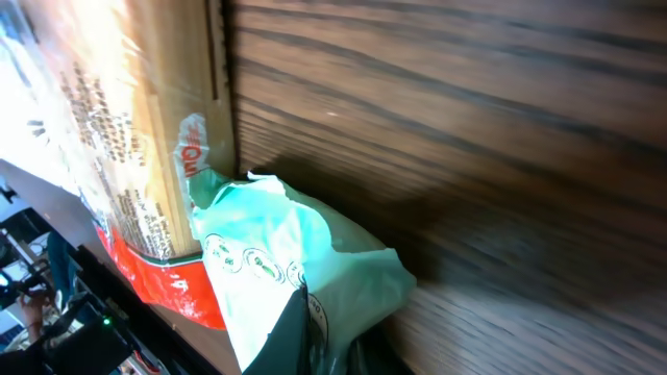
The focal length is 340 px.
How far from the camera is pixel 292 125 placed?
0.297 ft

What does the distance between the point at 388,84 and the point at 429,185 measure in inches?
0.92

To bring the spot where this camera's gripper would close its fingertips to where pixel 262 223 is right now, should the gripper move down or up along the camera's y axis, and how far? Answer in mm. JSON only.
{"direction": "up", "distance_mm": 24}

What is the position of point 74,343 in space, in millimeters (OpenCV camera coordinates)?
(-274, 169, 359)

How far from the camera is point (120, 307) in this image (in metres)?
0.391

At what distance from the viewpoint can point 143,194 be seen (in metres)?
0.099

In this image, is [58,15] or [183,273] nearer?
[58,15]

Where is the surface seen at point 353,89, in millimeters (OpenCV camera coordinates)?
(5, -21, 73)

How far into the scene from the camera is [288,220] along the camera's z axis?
89 millimetres

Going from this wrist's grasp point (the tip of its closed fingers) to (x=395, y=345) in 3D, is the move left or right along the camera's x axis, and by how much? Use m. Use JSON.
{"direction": "right", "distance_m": 0.022}

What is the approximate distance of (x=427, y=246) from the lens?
8.3 cm

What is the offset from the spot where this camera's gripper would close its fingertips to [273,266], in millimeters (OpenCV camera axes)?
(-16, -12, 2)

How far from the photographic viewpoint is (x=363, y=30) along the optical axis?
65 mm

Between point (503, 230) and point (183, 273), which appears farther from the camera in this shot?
point (183, 273)

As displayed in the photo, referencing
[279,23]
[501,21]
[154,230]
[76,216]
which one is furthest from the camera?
[76,216]

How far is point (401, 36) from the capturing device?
2.43 inches

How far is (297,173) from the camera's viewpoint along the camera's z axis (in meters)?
0.099

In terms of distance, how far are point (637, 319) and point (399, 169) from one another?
0.052 metres

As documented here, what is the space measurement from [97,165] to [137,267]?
0.049m

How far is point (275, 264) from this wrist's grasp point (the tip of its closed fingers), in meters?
0.020

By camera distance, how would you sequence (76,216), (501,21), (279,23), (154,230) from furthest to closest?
(76,216) → (154,230) → (279,23) → (501,21)

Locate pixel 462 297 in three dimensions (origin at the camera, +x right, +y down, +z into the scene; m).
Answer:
(0.033, 0.028, 0.085)

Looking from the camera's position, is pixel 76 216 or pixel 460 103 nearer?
pixel 460 103

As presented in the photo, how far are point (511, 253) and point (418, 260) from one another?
0.024 meters

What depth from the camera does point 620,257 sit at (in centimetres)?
5.8

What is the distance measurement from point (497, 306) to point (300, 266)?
0.048 meters

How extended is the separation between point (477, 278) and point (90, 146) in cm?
10.8
